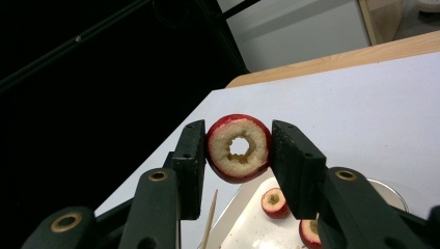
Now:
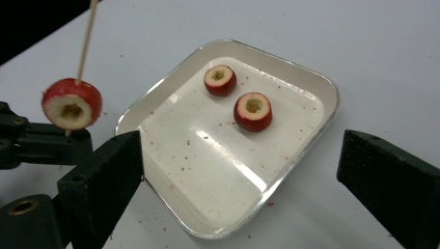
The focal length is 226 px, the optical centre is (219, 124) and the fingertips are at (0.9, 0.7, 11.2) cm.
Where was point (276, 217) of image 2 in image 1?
out of view
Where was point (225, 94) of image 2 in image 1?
[285, 217]
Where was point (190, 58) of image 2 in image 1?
[244, 184]
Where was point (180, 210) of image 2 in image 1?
out of view
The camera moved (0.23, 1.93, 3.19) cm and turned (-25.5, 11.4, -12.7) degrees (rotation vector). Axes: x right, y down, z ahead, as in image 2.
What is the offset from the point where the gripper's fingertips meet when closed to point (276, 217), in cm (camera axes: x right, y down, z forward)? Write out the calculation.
Match in image 1: out of view, so can't triangulate
Depth by eye ~ 14.6 cm
Right of the camera = (x - centre x) * depth / focal length = (276 - 219) * 14.6 / 226 = 3.7 cm
Down from the camera = (y - centre y) * depth / focal length = (217 - 124) * 14.6 / 226 = 6.0 cm
From the fingertips = (right, down, depth) - fingertips = (3.7, 6.0, 14.6) - (0.9, 0.7, 11.2) = (2.8, 5.3, 3.4) cm
Would the fingertips close on that exact spot? no
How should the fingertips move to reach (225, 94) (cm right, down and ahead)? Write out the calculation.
Match in image 1: (285, 217)
Lens distortion: small
Corrected for the turn = (285, 217) rotated by (25.5, -11.4, 12.7) degrees = (226, 117)
Parallax in y = 117 - 94 = 23 px
Pixels from centre = 117 - 124 = -7 px
Depth = (focal length * move down - pixels from centre * move ahead) / parallax = (226 * 1.93 - (-7) * 3.19) / 23 = (436.18 - (-22.33)) / 23 = 458.51 / 23 = 19.9 cm
Right of the camera = (x - centre x) * depth / focal length = (225 - 219) * 19.9 / 226 = 0.5 cm
Down from the camera = (y - centre y) * depth / focal length = (94 - 124) * 19.9 / 226 = -2.6 cm
From the fingertips = (right, down, depth) - fingertips = (0.5, -2.6, 19.9) - (0.9, 0.7, 11.2) = (-0.4, -3.3, 8.7) cm
Would the fingertips close on that exact spot? no
